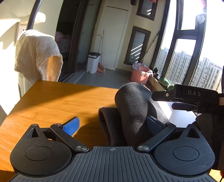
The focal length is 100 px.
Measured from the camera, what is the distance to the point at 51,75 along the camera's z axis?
36.2 cm

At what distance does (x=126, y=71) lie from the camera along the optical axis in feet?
8.268

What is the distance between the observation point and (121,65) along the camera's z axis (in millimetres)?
2534

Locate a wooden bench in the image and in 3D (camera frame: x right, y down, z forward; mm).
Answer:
(53, 101), at (-150, 21, 238)

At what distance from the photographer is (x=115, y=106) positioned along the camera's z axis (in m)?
0.282

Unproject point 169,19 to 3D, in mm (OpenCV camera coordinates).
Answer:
(1325, -1695, 1703)

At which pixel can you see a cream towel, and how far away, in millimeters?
(37, 55), 245 millimeters

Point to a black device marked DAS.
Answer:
[194, 96]

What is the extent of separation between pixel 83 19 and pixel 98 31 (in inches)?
35.27

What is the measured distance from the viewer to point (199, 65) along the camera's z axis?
961 mm

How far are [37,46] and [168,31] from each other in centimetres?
251.6

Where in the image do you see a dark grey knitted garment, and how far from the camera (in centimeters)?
(133,106), 16.2 centimeters

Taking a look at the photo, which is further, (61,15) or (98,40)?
(98,40)

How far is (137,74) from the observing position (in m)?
1.964

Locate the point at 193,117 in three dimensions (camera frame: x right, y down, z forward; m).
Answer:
(0.335, 0.101, 0.324)

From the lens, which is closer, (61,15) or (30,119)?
(30,119)

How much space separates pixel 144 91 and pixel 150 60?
2535mm

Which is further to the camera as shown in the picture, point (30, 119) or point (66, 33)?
point (66, 33)

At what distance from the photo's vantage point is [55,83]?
1.037 feet

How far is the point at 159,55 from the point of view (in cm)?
222.0

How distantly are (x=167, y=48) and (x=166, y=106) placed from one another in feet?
6.927
